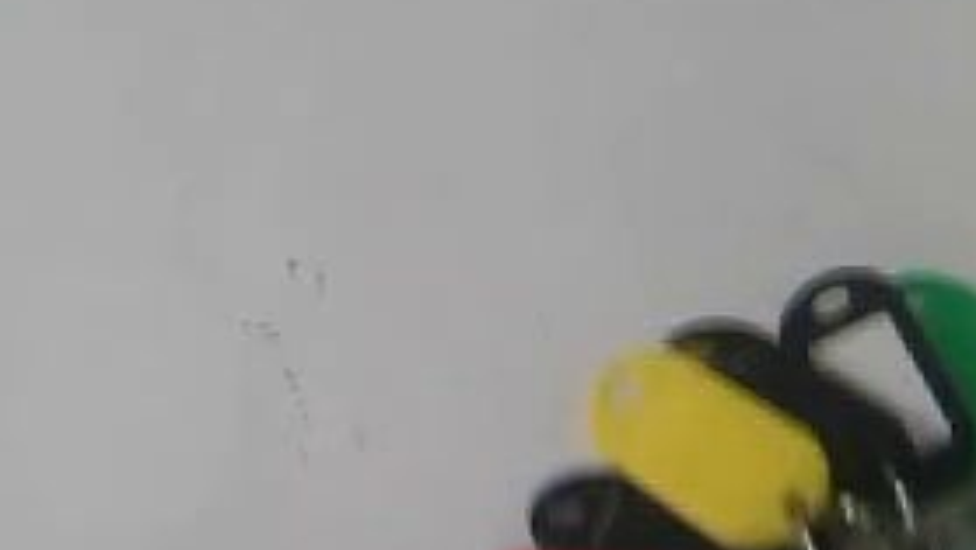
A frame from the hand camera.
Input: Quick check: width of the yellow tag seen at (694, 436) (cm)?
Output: 2.3 cm
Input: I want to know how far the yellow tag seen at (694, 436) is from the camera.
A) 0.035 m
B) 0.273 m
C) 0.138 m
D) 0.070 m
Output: B
